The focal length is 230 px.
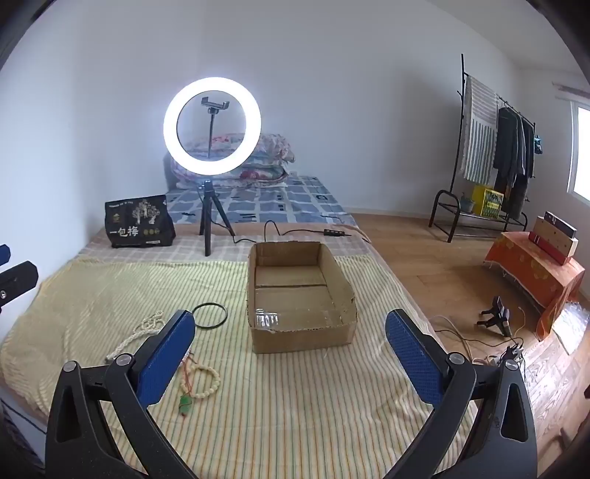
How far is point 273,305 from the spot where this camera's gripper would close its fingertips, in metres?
0.30

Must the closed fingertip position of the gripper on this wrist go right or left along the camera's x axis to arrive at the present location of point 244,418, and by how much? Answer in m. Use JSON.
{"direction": "left", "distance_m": 0.061}

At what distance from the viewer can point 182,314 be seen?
0.10 metres

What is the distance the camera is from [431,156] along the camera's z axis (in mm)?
1717

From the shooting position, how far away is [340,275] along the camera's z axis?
43.0 cm

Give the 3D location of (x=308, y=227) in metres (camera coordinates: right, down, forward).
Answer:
(0.062, -0.060, 0.779)

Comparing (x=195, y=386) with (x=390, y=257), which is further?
(x=390, y=257)

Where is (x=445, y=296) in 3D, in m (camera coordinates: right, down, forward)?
(0.799, 0.263, 0.954)

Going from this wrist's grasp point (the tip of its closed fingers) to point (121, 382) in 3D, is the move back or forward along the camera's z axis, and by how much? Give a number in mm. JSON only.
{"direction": "back", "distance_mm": 82}

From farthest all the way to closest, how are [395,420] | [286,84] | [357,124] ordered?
[357,124], [286,84], [395,420]

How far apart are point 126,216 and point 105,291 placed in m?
0.27

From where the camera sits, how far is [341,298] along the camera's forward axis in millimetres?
410

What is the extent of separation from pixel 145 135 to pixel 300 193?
3.005 ft

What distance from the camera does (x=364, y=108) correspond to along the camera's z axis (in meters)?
1.54

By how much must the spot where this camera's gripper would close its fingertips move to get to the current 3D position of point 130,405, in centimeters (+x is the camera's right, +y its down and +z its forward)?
(-4.7, 0.9, -8.9)

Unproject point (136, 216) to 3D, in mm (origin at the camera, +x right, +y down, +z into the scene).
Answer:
(-462, -87, 566)

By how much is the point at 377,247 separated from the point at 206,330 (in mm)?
1270

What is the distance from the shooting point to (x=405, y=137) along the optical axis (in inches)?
64.81

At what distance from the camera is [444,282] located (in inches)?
41.75

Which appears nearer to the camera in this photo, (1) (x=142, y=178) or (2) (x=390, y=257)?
(1) (x=142, y=178)

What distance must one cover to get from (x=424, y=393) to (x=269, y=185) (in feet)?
4.43

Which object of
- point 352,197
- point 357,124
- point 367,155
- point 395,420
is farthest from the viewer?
point 352,197

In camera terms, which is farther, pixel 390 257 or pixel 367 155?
pixel 367 155

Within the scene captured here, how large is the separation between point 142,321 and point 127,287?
0.453 ft

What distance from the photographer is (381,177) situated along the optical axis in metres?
1.82

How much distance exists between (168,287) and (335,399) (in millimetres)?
399

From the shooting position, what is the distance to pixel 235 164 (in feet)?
1.77
